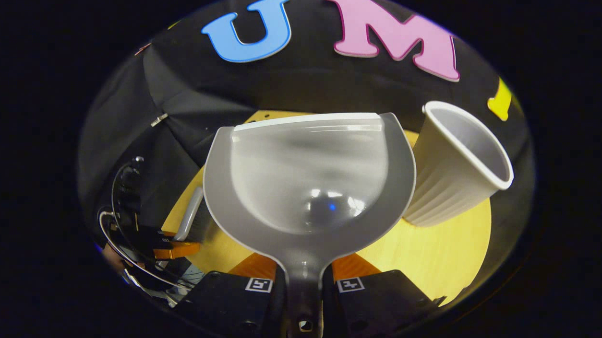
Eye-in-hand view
Between the spot at (350, 71) and the spot at (257, 160), the one closer to the camera is the spot at (257, 160).
The spot at (251, 197) and the grey dustpan located at (308, 179) are 6.3 cm apart.
The straight-line distance between the spot at (403, 107) and the spot at (299, 79) is 38.2 cm.
A string stretched from the spot at (257, 160) to the spot at (350, 71) would measure 43.3 cm.
The depth of the grey dustpan located at (308, 179) is 15.3 cm.
